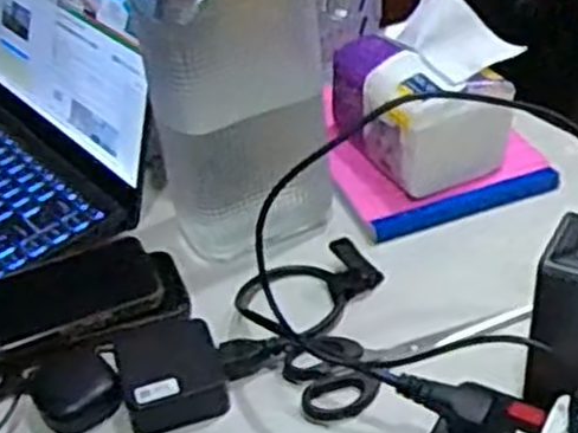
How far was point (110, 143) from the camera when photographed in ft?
2.523

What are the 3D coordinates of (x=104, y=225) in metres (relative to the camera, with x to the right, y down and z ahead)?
(-0.153, 0.007, 0.742)

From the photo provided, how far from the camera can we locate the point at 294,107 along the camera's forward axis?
26.06 inches

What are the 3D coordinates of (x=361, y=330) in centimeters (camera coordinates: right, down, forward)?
(5.1, 8.0, 63.8)

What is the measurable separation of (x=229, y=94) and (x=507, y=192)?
260mm

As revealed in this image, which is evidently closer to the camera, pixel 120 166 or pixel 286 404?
pixel 286 404

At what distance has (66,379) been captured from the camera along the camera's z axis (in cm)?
60.5

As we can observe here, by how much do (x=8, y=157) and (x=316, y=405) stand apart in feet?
1.359

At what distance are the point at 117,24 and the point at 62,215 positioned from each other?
16.7cm

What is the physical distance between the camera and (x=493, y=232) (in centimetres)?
71.6

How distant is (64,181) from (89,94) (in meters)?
0.081

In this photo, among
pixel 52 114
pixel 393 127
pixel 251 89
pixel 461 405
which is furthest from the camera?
pixel 52 114

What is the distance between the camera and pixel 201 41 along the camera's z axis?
0.598m

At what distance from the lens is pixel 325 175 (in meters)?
0.735

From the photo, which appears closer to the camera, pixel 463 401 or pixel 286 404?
pixel 463 401

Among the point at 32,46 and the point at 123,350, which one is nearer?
the point at 123,350

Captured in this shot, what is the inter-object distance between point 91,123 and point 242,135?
0.197 meters

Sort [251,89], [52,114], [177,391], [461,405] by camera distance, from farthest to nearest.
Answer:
[52,114] → [251,89] → [177,391] → [461,405]

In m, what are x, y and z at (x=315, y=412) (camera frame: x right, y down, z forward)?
(0.017, 0.125, 0.578)

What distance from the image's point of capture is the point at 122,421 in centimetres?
59.4

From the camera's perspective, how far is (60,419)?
592mm

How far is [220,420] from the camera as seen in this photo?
1.904ft

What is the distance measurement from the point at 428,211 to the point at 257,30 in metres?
0.216
